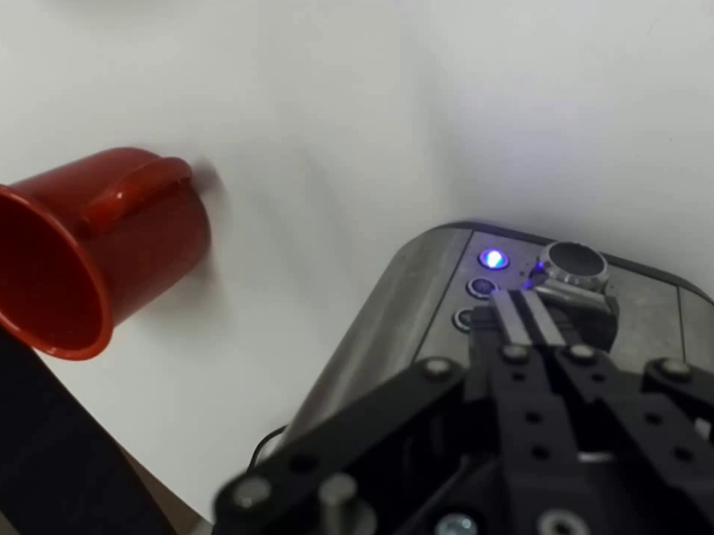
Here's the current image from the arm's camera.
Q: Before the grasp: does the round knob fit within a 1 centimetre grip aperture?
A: no
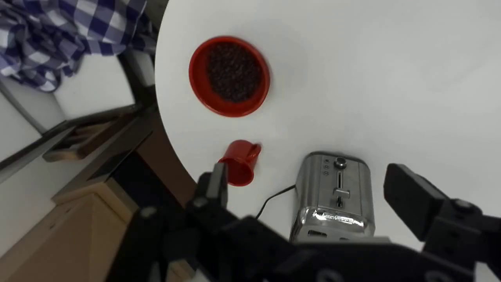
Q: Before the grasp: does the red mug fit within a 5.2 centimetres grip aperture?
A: no
